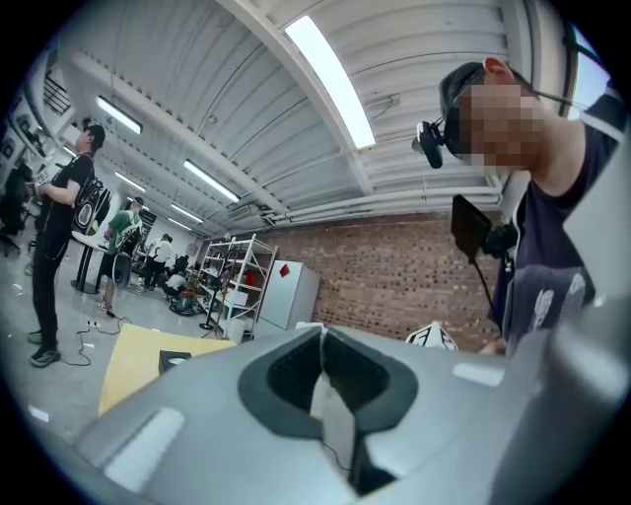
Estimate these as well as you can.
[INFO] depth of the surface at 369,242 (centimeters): 212.5
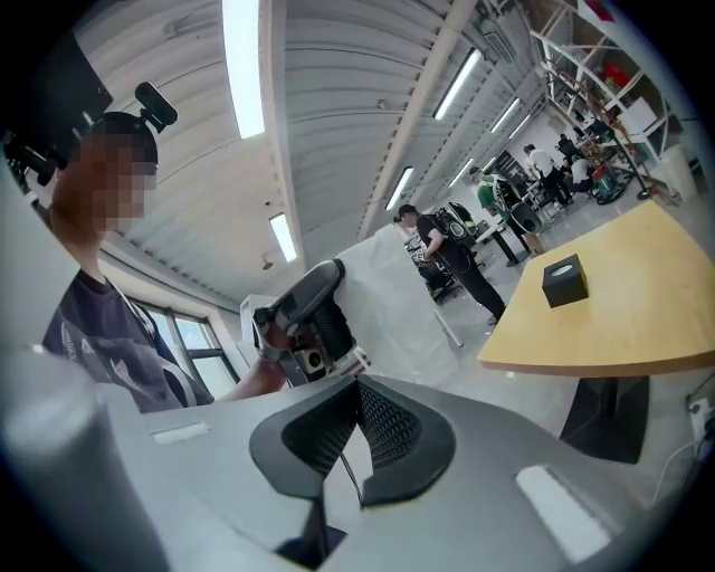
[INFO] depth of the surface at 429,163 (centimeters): 345.4
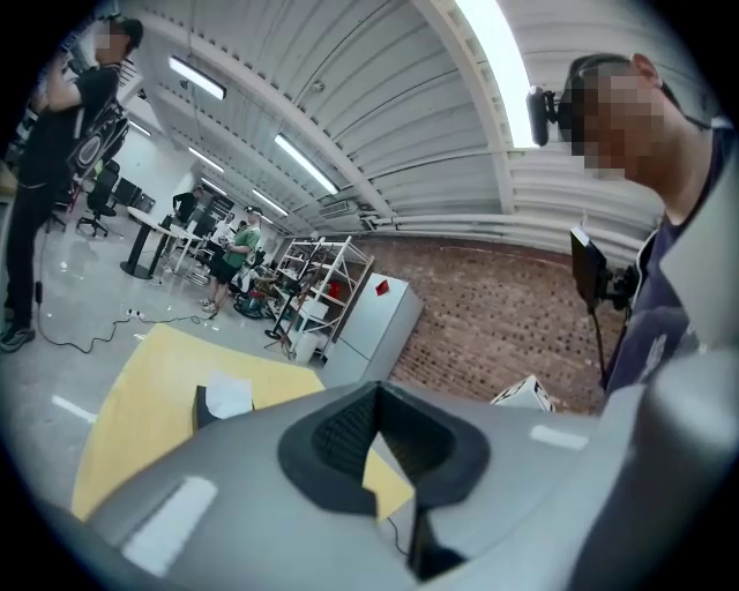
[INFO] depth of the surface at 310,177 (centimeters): 300.2
